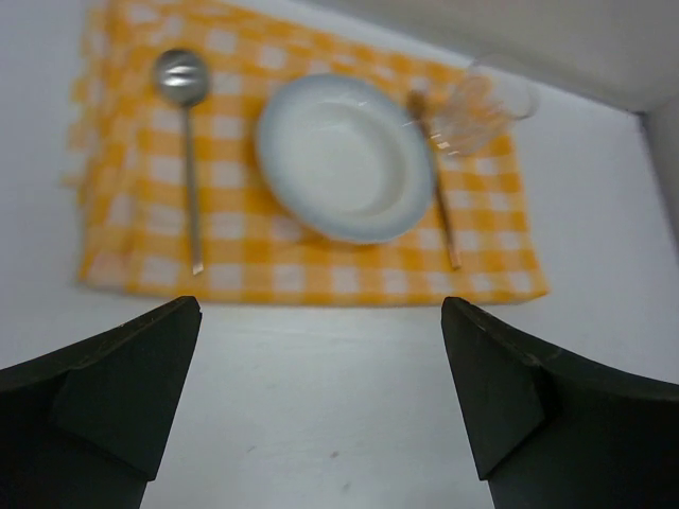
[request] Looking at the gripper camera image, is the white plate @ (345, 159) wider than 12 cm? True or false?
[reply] true
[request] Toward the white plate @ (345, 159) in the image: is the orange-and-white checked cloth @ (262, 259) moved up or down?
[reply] up
